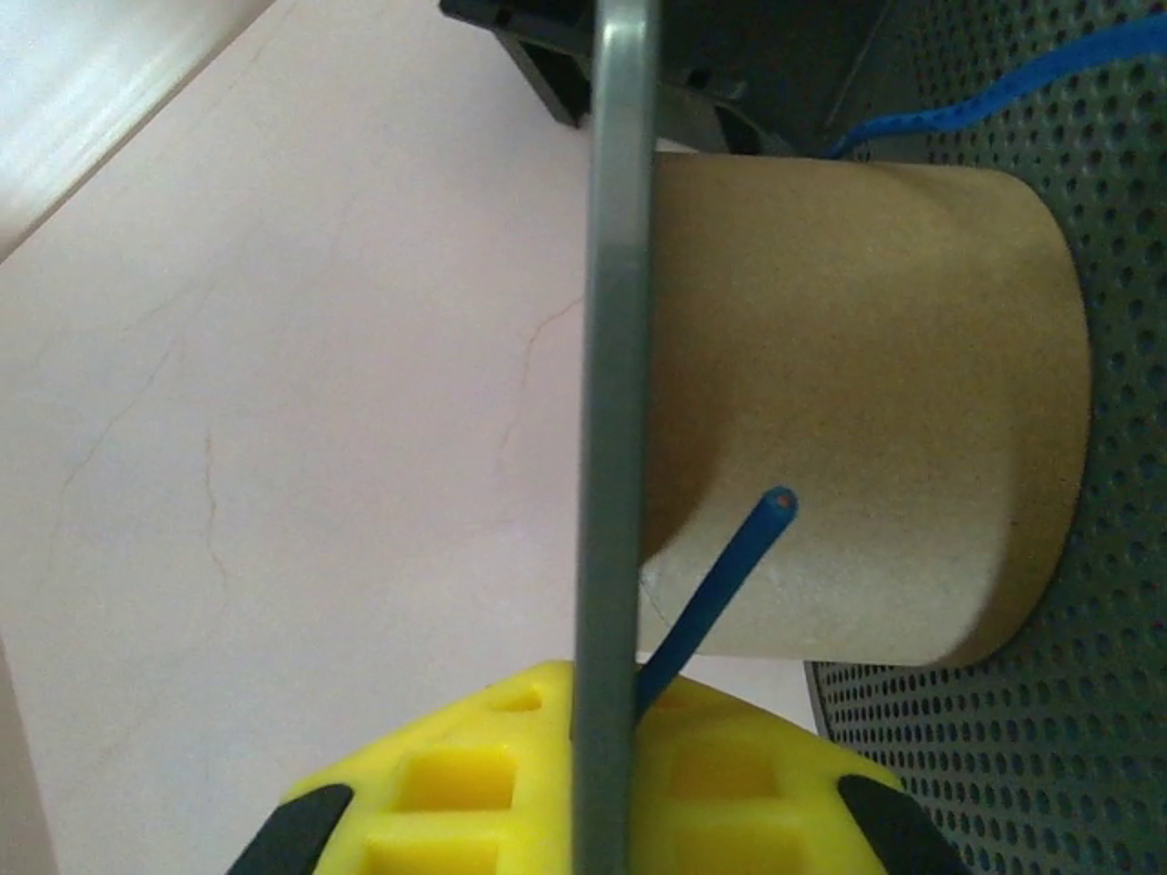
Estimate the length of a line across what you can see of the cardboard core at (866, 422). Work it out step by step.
Physical size ≈ 7.6 cm
Edges: (857, 662), (877, 163)
Apparent size = sqrt((877 - 857)^2 + (662 - 163)^2) = 499 px
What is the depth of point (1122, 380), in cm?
8.4
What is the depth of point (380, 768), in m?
0.067
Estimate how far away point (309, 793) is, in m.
0.063
